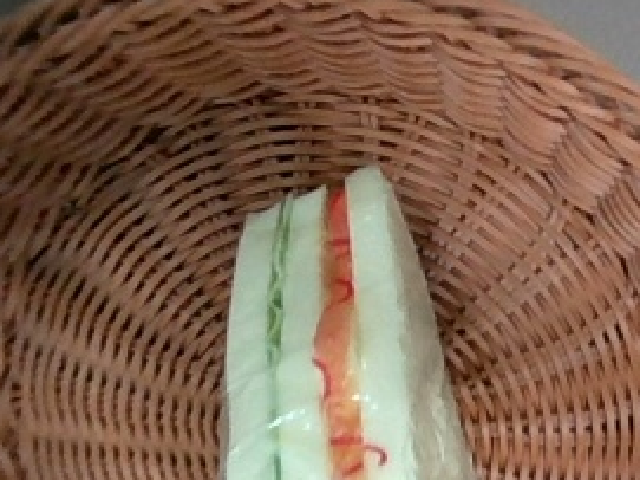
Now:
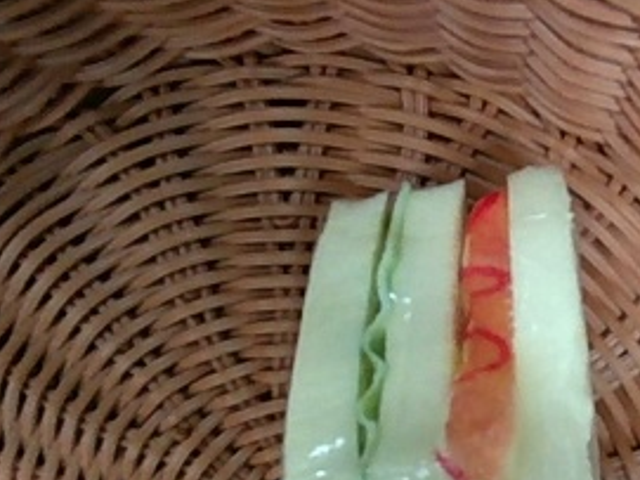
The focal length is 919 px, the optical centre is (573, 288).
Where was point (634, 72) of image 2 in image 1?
[504, 91]
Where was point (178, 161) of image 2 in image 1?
[213, 174]
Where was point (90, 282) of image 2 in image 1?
[159, 261]
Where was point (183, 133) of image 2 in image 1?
[214, 154]
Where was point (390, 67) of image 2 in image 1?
[351, 98]
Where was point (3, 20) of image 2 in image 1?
[98, 90]
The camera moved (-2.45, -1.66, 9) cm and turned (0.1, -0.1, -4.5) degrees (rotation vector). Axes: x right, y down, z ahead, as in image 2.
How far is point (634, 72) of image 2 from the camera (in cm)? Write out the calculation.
Same point in image 1: (504, 91)
Lens distortion: small
Corrected for the turn = (504, 91) rotated by (-0.1, 0.1, 4.5) degrees = (521, 88)
Shift in x = 521 - 634 = -113 px
Pixels from centre = 521 - 573 = -52 px
Depth = (focal length * move right - pixels from centre * move ahead) / shift = (919 * (-2.45) - (-52) * 9) / (-113) = (-2251.55 - (-468)) / (-113) = -1783.55 / (-113) = 15.8 cm
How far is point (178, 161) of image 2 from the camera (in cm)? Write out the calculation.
Same point in image 1: (213, 174)
Lens distortion: small
Corrected for the turn = (213, 174) rotated by (-0.1, 0.1, 4.5) degrees = (225, 148)
Shift in x = 225 - 178 = 47 px
Pixels from centre = 225 - 573 = -348 px
Depth = (focal length * move right - pixels from centre * move ahead) / shift = (919 * (-2.45) - (-348) * 9) / 47 = (-2251.55 - (-3132)) / 47 = 880.45 / 47 = 18.7 cm
